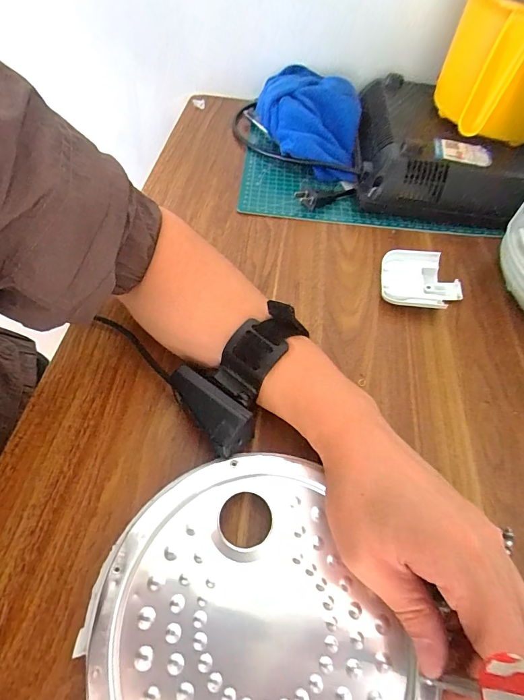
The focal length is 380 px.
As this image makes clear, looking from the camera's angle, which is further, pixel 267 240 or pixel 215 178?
pixel 215 178

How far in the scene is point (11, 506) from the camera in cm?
25.1

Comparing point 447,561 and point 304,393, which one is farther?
point 304,393

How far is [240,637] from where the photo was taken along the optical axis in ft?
0.695

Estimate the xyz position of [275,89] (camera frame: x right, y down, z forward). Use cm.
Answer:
(1.8, -34.4, 50.6)

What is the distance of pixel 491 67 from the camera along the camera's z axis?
38.8 centimetres

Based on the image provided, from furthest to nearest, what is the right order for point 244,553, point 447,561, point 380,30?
point 380,30, point 244,553, point 447,561

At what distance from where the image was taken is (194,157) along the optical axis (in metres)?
0.515

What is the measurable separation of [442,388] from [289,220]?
0.811ft

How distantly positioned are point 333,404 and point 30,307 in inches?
7.66

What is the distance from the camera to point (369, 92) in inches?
21.21

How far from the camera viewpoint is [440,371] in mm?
337

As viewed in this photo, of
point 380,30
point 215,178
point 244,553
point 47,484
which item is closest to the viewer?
point 244,553

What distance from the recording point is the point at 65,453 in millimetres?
272

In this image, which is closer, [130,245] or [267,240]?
[130,245]

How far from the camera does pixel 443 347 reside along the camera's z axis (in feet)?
1.146

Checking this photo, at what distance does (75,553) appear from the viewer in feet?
0.779

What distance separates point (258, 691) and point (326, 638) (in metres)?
0.044

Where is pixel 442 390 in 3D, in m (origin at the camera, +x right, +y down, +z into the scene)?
(0.153, 0.035, 0.325)

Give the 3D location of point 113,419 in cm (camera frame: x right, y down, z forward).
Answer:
(-11.2, 5.3, 29.0)

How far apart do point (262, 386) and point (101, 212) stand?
0.480 ft

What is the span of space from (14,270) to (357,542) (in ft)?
0.789

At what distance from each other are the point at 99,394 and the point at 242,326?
0.425ft
